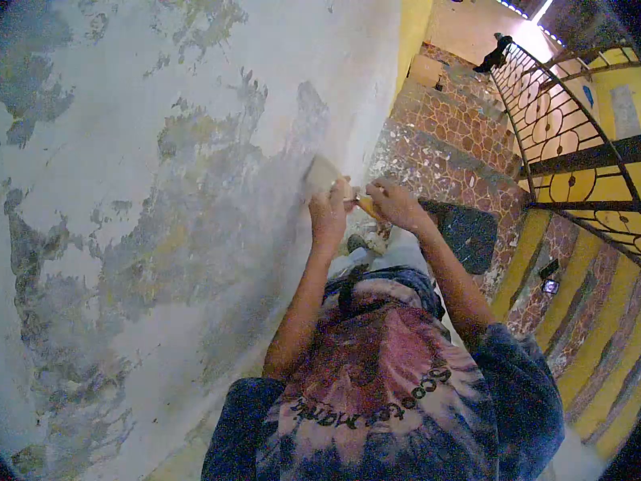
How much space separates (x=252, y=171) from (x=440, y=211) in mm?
1276

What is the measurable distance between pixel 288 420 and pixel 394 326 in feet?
0.634

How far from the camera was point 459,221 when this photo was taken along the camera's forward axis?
49.30 inches

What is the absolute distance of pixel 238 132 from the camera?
188 mm

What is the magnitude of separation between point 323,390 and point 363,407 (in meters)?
0.055

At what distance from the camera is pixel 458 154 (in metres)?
1.290

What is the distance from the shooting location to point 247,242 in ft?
0.991

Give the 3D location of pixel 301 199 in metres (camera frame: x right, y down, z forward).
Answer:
(-0.032, -0.070, 0.422)

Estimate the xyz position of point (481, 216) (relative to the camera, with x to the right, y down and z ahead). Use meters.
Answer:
(0.957, -0.138, 1.232)

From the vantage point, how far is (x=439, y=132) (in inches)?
53.44

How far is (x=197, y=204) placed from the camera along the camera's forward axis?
17.9cm

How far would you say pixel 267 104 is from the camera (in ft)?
0.673

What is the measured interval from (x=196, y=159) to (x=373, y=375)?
10.60 inches

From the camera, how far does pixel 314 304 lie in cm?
38.7

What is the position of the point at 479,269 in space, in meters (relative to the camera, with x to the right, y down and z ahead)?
(0.968, 0.180, 1.262)

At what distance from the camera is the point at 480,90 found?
184.1cm
